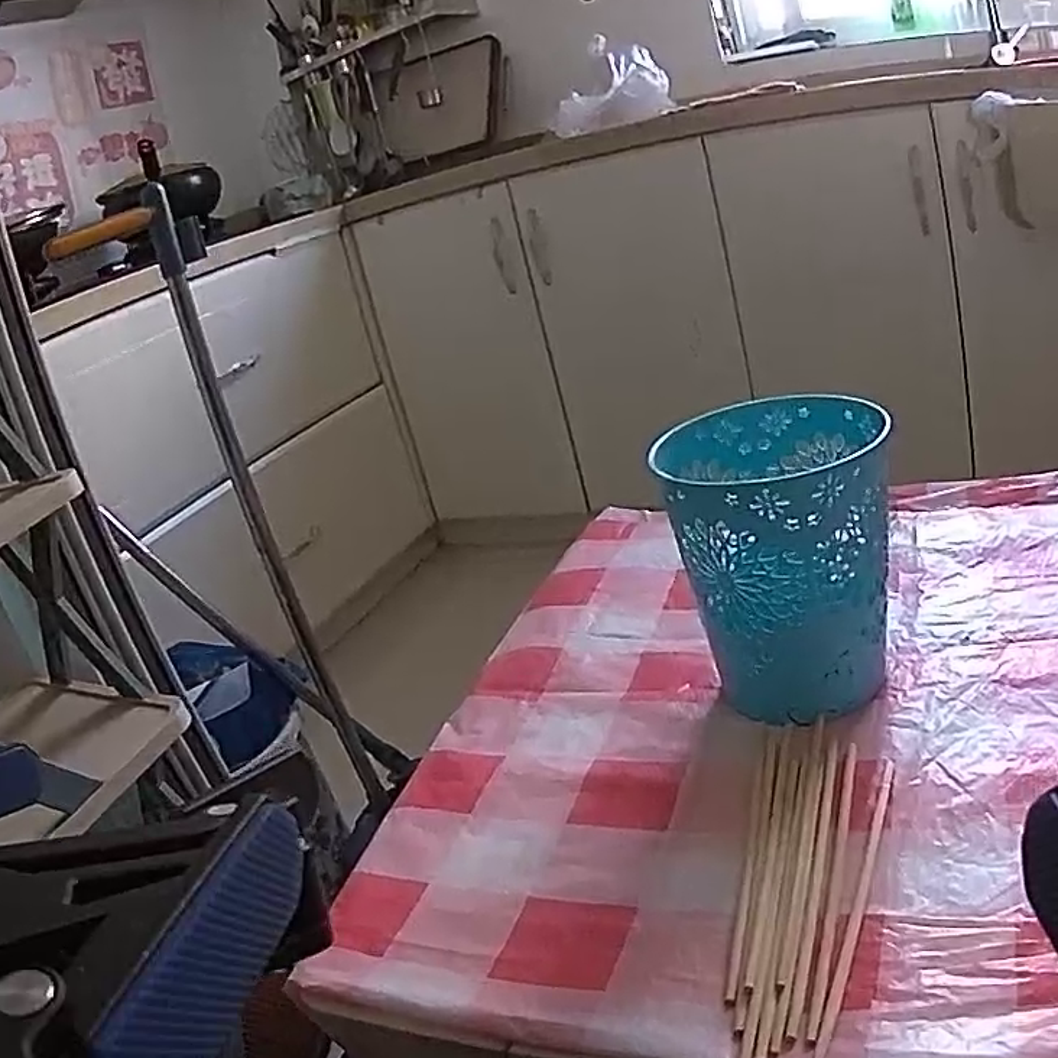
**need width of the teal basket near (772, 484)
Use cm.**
11.0

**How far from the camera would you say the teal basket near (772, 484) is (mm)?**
422

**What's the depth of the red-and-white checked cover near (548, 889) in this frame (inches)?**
16.3

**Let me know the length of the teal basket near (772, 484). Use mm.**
193

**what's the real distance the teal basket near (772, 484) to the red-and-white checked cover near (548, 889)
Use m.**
0.226

